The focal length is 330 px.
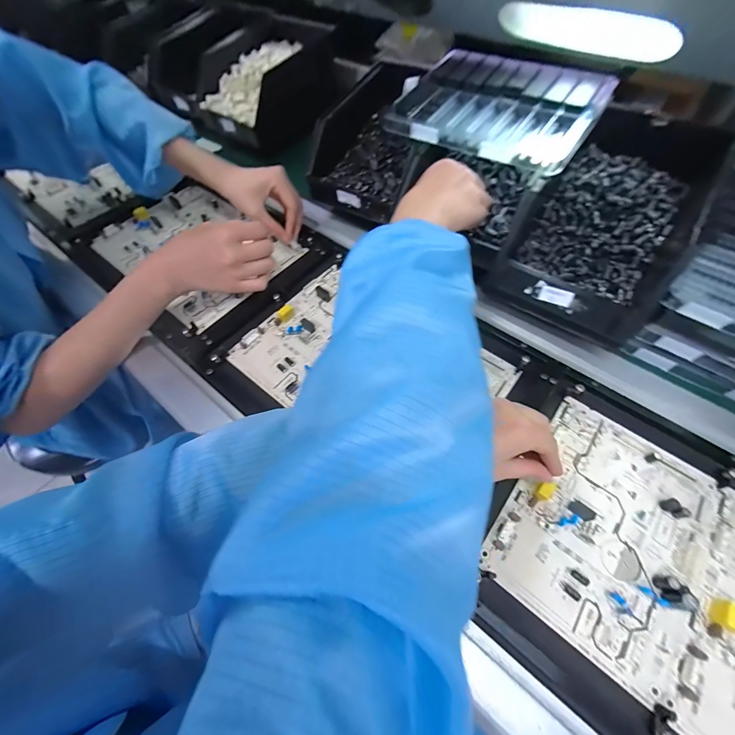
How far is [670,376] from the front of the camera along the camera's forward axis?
0.35 meters

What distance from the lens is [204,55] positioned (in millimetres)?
577

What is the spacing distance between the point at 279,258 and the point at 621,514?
496 mm

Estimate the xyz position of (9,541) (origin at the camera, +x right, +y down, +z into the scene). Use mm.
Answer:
(-207, 100, 190)

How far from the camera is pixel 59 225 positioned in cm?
51.4

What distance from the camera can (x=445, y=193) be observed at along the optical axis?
12.83 inches

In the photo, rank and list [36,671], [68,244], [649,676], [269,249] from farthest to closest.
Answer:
[68,244], [269,249], [649,676], [36,671]

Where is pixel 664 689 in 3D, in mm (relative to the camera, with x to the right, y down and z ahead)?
(211, 230, 235)

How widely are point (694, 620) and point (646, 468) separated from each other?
117 mm

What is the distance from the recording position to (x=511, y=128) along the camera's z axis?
14.97 inches

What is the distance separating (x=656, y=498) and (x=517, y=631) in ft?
0.58

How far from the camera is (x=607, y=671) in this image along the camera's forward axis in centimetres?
24.1

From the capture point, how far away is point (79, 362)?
0.36 meters

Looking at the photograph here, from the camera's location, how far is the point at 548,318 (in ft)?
1.22

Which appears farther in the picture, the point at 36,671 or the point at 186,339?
the point at 186,339

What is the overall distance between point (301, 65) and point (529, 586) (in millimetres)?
704

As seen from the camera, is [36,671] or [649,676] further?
[649,676]

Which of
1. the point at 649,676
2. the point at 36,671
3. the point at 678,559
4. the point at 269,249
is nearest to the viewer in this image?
the point at 36,671

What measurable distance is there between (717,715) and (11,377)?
64.7cm

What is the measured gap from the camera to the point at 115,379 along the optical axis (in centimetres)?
52.0

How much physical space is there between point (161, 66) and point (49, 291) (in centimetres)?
50.4

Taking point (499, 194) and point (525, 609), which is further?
point (499, 194)

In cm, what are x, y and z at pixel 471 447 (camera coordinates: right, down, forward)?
(5.5, 4.3, 17.6)
